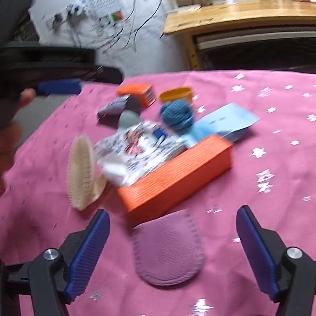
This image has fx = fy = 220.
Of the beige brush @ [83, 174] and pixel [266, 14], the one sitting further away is pixel [266, 14].
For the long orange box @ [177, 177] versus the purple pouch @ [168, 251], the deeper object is the long orange box.
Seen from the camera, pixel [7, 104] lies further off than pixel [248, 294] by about 3 cm.
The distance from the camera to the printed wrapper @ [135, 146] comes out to 21 cm.
